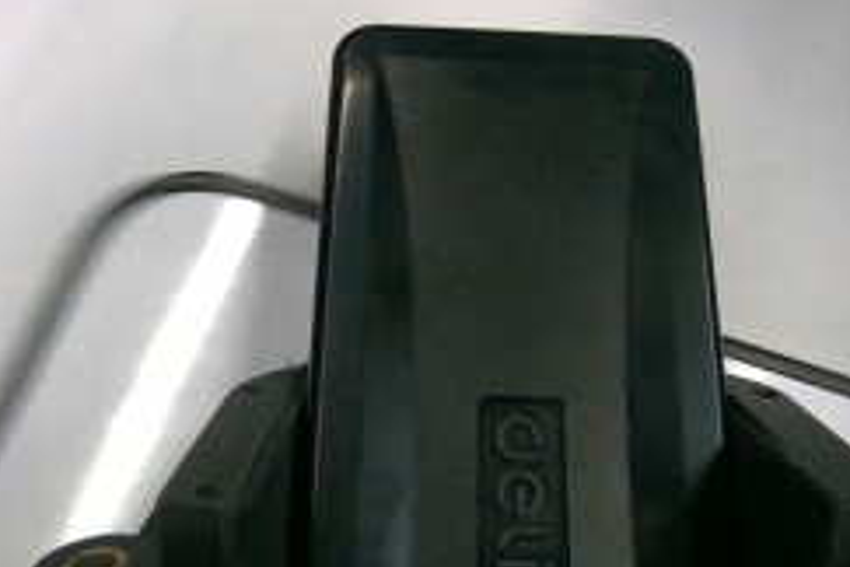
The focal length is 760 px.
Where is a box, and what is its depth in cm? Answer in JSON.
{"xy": [505, 414], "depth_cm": 8.1}
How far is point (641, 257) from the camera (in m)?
0.087
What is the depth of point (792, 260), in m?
0.135
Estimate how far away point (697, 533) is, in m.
0.078
